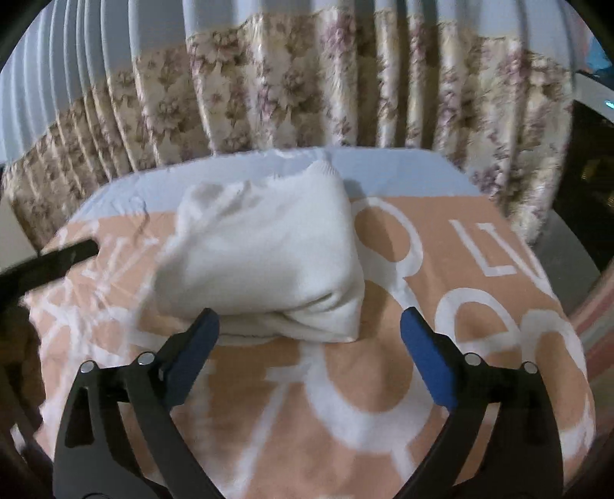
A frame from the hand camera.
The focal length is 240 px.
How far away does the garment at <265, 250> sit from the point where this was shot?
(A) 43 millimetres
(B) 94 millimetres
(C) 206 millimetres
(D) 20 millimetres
C
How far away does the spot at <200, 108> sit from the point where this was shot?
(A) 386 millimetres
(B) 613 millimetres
B
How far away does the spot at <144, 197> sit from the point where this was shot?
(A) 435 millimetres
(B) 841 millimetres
A
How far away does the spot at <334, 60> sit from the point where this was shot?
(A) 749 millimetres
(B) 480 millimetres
B
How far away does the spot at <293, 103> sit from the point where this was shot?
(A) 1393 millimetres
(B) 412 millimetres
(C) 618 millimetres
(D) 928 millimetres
C
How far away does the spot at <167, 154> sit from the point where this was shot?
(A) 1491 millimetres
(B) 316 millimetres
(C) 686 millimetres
C
